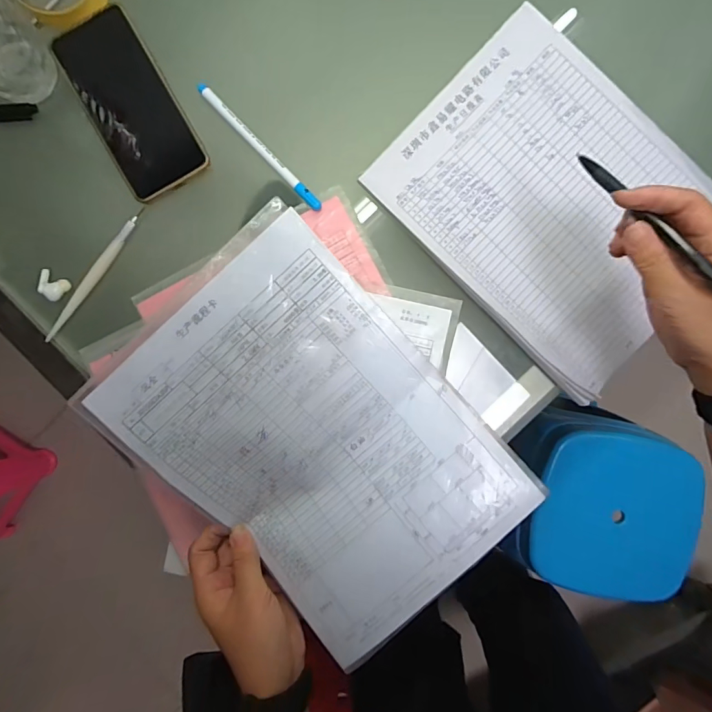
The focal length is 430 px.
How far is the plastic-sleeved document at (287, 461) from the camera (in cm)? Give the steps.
Opposite edges: (182, 291), (464, 573)
True size across the view: about 31.1 cm
Size in pixels = sqrt((464 - 182)^2 + (573 - 291)^2) = 399 px
Depth = focal length * true size / size in pixels = 430 * 31.1 / 399 = 33.5 cm
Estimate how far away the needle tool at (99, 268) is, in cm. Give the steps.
Opposite edges: (141, 211), (46, 341)
True size across the view: about 14.7 cm
Size in pixels = sqrt((141 - 46)^2 + (341 - 211)^2) = 161 px
Depth = focal length * true size / size in pixels = 430 * 14.7 / 161 = 39.3 cm
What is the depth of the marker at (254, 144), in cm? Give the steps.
Opposite edges: (199, 85), (320, 210)
True size across the view: about 15.6 cm
Size in pixels = sqrt((320 - 199)^2 + (210 - 85)^2) = 174 px
Depth = focal length * true size / size in pixels = 430 * 15.6 / 174 = 38.6 cm
